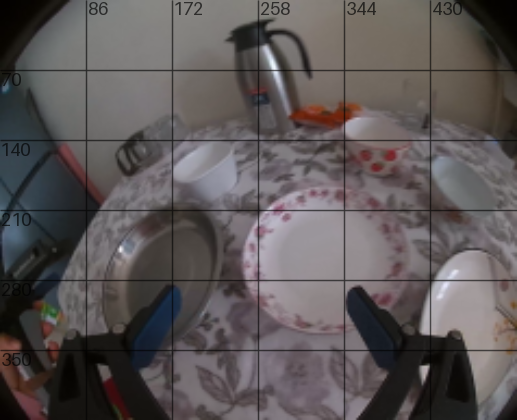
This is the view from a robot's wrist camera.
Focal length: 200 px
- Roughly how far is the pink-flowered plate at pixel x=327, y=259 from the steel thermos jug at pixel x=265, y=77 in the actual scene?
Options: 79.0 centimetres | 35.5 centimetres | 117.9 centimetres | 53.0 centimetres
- 35.5 centimetres
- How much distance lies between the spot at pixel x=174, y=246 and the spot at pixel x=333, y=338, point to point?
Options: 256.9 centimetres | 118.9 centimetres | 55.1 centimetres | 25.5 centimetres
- 25.5 centimetres
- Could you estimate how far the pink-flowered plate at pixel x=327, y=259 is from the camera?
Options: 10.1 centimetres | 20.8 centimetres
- 20.8 centimetres
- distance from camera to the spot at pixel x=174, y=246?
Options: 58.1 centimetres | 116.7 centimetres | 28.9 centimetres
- 28.9 centimetres
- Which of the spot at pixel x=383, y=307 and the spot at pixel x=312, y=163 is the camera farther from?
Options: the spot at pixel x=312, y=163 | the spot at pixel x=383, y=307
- the spot at pixel x=312, y=163
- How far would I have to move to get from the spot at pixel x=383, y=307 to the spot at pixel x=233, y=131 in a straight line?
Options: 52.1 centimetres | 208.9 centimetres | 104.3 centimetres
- 52.1 centimetres
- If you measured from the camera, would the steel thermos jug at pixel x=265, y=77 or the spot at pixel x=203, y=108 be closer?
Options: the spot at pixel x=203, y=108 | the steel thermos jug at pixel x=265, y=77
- the steel thermos jug at pixel x=265, y=77
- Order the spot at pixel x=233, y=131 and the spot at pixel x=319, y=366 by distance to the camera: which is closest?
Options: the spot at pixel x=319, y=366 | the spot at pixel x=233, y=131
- the spot at pixel x=319, y=366
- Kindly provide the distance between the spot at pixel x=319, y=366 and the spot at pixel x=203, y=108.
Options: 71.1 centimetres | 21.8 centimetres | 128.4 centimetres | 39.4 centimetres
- 71.1 centimetres
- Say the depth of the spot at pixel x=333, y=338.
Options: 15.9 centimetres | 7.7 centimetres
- 15.9 centimetres
